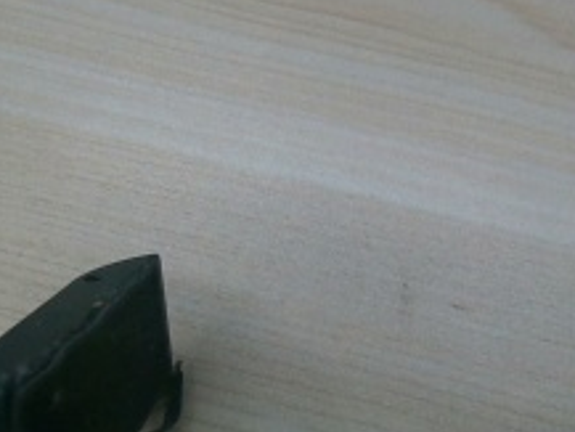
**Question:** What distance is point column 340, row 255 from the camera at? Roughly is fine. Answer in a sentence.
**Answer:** Point column 340, row 255 appears at a camera distance of 11 centimetres.

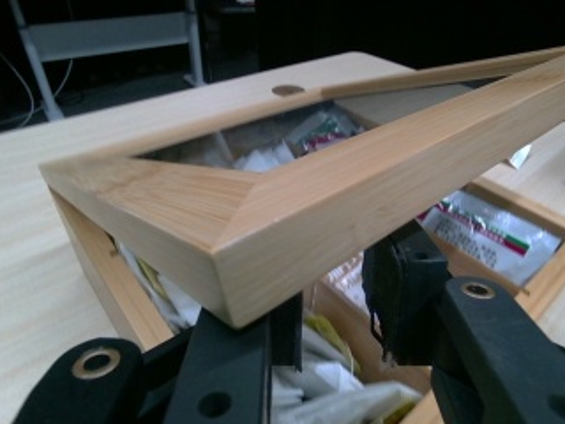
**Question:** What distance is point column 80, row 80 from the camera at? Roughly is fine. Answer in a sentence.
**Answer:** Point column 80, row 80 appears at a camera distance of 219 centimetres.

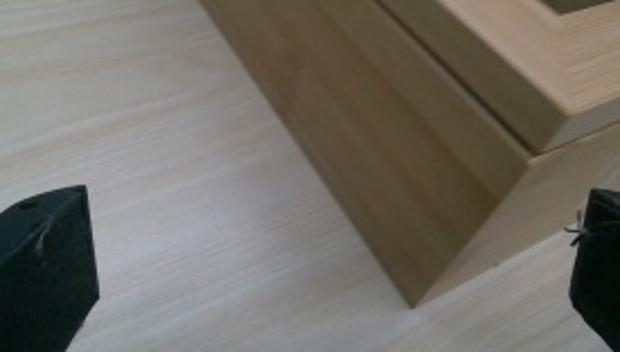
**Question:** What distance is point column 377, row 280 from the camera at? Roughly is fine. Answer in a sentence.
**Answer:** Point column 377, row 280 appears at a camera distance of 16 centimetres.

